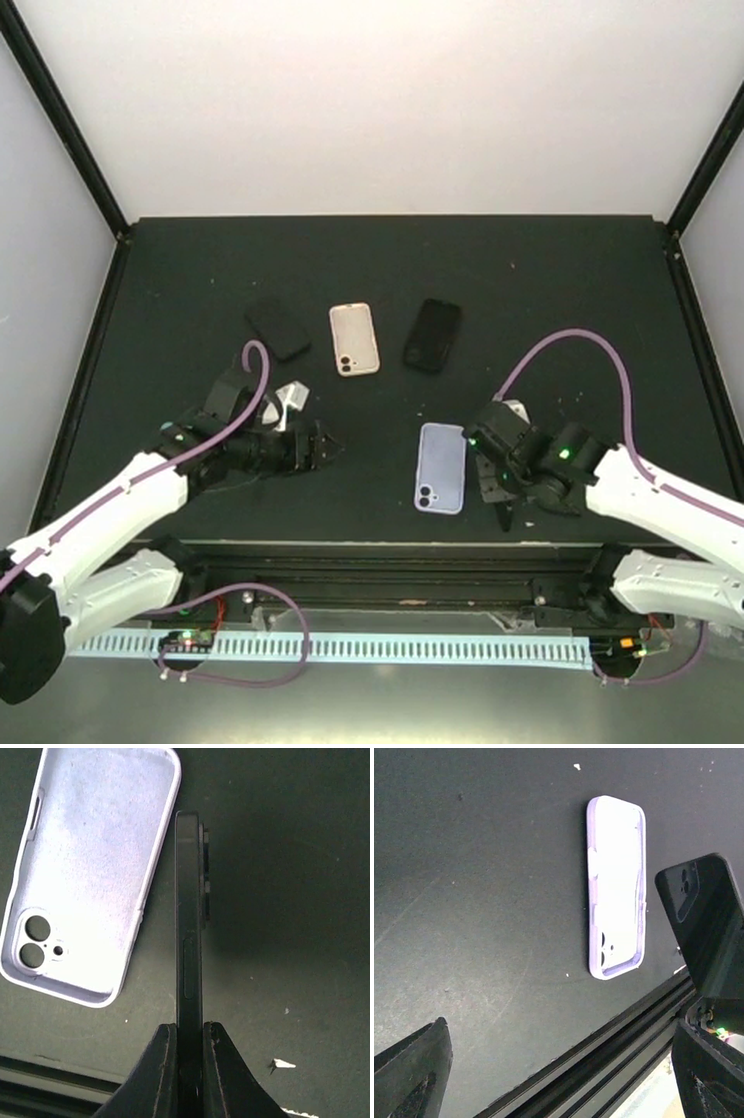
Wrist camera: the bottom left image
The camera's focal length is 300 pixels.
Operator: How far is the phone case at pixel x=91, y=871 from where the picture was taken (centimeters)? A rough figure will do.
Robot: 18 cm
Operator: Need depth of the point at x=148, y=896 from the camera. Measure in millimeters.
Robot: 179 mm
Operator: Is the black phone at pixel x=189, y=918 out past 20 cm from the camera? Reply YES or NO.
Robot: NO
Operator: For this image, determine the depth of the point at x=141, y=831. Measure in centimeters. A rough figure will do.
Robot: 17 cm
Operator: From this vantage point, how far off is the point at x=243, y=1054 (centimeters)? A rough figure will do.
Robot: 18 cm
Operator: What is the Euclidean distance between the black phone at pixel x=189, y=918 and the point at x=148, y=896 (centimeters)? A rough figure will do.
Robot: 9 cm
